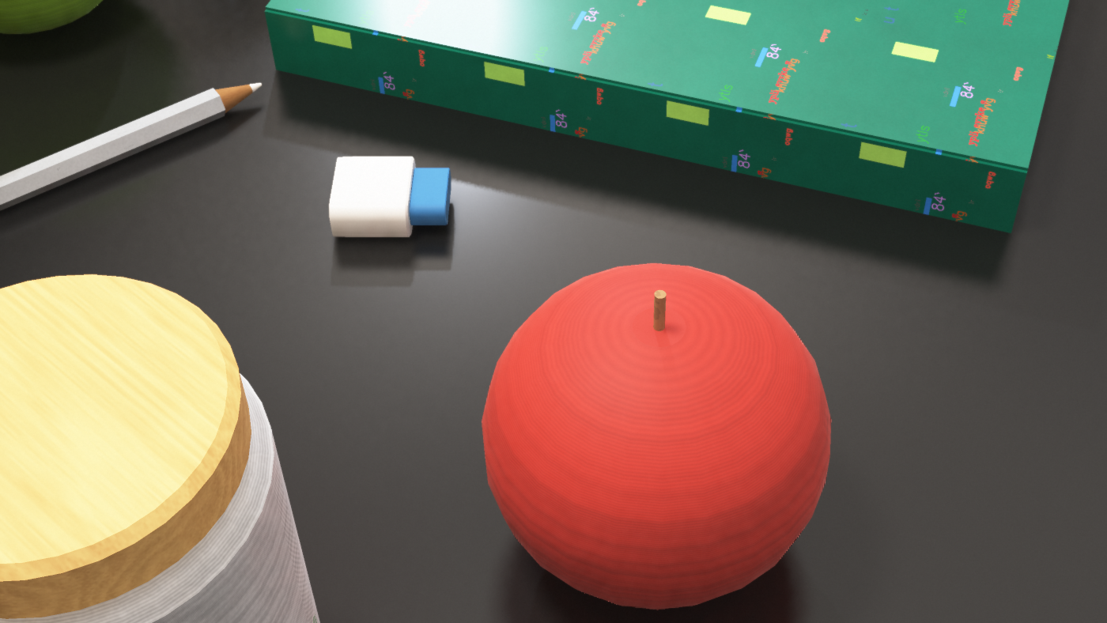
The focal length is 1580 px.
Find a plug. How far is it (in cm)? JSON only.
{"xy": [387, 197], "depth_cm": 45.7}
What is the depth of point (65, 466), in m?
0.265
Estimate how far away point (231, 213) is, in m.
0.473
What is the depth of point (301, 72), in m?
0.516
